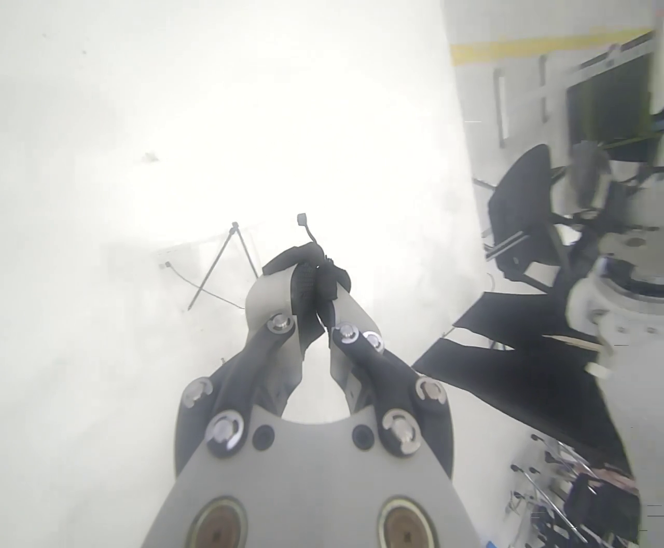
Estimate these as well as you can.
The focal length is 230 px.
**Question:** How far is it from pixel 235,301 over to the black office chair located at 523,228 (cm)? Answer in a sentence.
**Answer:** The vector from pixel 235,301 to the black office chair located at 523,228 has a length of 107.8 cm.

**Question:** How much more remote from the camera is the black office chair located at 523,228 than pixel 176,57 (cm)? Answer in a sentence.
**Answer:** How much farther the black office chair located at 523,228 is than pixel 176,57 from the camera: 66.2 cm.

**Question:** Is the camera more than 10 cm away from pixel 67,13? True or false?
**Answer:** True.

